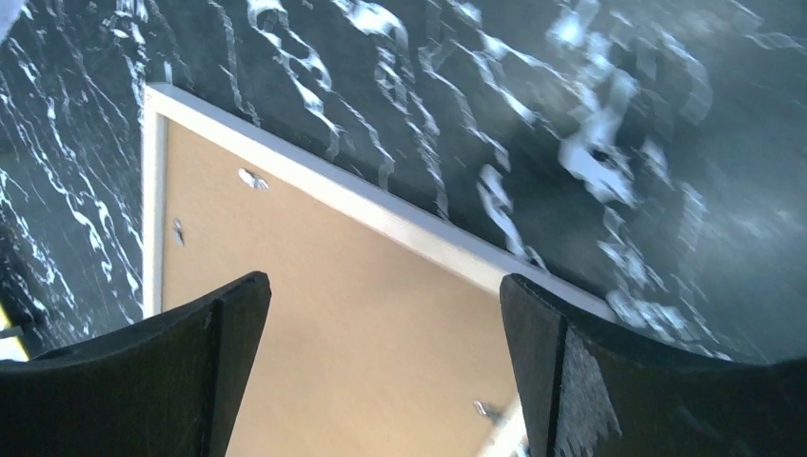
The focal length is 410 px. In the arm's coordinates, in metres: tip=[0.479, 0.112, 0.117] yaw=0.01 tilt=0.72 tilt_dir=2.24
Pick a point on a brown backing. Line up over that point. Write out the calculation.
Brown backing: at (382, 352)
Spot straight below the gripper: (472, 212)
Offset right in the picture ≈ -0.060 m
Offset up in the picture ≈ -0.109 m
Picture right, in the arm's axes = (cos(yaw), sin(yaw)) = (cos(0.01), sin(0.01)) = (1.000, 0.010)
Picture up, in the arm's axes = (-sin(yaw), cos(yaw)) = (-0.010, 1.000)
Move = offset right * picture right + offset up * picture up = -0.060 * (1.000, 0.010) + (-0.109) * (-0.010, 1.000) = (-0.059, -0.110) m
Target = tip + move = (0.479, 0.112) + (-0.059, -0.110) = (0.420, 0.002) m
Length of the move = sqrt((-0.059)^2 + (-0.110)^2) = 0.125 m
Lined up before the move (within 0.02 m)? 0.125 >= 0.02, so no
